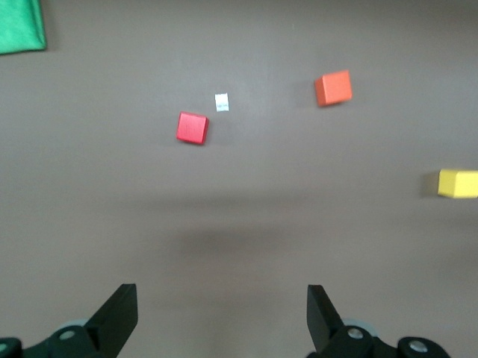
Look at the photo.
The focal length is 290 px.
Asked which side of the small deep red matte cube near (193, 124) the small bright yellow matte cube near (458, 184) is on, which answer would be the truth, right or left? right
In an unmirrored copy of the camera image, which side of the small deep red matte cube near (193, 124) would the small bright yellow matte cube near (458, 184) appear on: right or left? right
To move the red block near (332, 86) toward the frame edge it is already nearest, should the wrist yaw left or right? left
